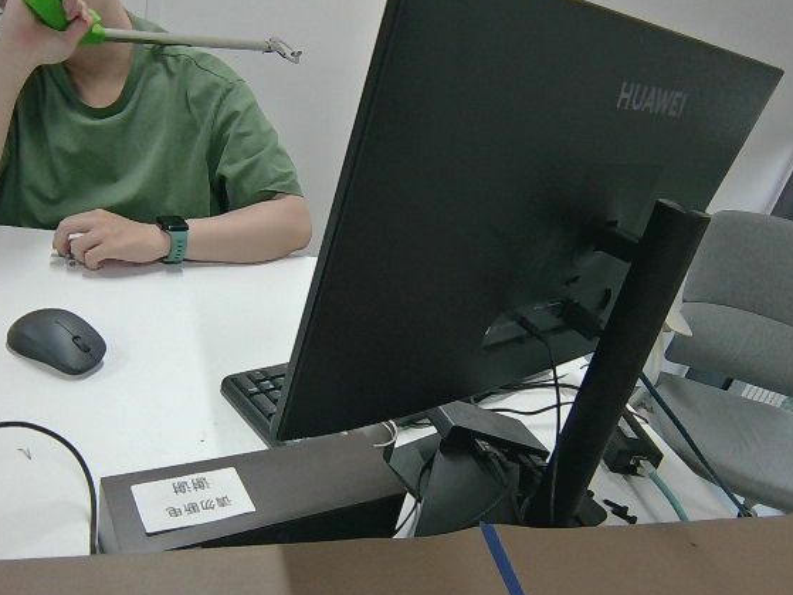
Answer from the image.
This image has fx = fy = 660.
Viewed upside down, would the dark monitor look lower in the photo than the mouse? Yes.
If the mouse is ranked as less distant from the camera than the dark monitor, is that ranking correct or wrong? Wrong.
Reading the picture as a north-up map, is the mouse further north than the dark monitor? No.
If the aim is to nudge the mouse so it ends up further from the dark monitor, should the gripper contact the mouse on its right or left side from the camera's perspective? Right.
